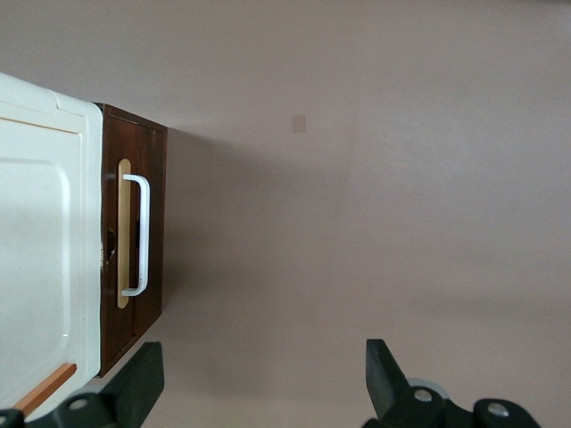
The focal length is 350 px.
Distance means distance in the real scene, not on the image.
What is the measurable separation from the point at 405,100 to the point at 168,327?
59.3 cm

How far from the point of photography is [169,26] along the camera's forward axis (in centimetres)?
57.5

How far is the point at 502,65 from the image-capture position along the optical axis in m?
0.574

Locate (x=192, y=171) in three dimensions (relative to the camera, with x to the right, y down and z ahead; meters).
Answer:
(-0.169, -0.083, 0.611)

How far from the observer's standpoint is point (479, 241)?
2.025ft

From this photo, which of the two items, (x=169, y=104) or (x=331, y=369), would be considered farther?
(x=331, y=369)

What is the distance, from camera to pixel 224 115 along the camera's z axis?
59.5 centimetres

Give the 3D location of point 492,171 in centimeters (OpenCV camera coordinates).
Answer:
(35.6, -8.2, 60.0)

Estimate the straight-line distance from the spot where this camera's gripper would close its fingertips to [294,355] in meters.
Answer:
0.535

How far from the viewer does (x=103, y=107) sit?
408 mm

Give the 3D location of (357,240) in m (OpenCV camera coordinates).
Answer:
(0.124, 0.039, 0.622)

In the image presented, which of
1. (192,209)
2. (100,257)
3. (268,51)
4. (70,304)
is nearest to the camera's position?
(70,304)

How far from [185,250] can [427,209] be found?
442 millimetres

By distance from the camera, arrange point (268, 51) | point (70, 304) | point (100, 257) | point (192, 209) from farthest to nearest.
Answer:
point (192, 209) → point (268, 51) → point (100, 257) → point (70, 304)

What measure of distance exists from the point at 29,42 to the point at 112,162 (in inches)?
13.45

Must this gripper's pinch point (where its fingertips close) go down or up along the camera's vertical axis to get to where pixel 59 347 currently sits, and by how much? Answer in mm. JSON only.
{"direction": "down", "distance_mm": 82}

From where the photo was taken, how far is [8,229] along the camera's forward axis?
0.288 meters

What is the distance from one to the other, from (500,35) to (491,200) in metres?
0.273

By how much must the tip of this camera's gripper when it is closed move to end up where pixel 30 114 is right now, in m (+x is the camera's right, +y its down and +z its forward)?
(-0.212, -0.143, 0.137)

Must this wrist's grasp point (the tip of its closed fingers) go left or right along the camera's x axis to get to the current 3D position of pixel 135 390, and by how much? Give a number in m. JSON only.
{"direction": "left", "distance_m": 0.042}

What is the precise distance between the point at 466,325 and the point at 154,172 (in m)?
0.620

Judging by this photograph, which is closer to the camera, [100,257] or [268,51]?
[100,257]

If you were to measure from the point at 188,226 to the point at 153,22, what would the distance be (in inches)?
13.76

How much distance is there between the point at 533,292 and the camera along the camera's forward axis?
2.064 feet

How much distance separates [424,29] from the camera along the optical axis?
56.8 cm

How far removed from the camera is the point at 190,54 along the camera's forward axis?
0.581 metres

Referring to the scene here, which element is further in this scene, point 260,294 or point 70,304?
point 260,294
